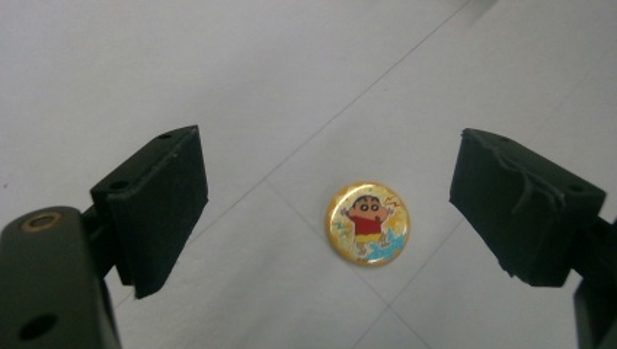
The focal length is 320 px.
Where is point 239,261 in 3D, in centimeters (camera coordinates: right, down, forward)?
(-3.5, 4.4, 16.1)

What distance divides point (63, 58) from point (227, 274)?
17.9cm

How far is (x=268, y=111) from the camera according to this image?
0.193m

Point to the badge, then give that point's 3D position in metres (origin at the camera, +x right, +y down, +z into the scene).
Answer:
[367, 221], at (0.030, 0.024, 0.163)

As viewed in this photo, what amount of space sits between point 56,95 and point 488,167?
237 millimetres

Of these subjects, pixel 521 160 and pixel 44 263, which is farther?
pixel 521 160

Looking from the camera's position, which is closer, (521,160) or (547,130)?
(521,160)

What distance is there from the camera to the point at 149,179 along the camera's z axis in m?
0.071

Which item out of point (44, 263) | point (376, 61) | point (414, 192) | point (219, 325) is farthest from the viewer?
point (376, 61)

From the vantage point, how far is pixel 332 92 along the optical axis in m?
0.198

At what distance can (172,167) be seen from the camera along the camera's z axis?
80mm

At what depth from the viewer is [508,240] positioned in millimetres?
77

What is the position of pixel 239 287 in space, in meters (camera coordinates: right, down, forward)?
(-0.034, 0.056, 0.157)

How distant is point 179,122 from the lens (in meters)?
0.189

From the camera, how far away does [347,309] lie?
0.505 ft

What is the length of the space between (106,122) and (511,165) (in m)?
0.206

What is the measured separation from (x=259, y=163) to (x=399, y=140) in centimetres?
8.3

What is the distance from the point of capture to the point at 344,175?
0.586ft
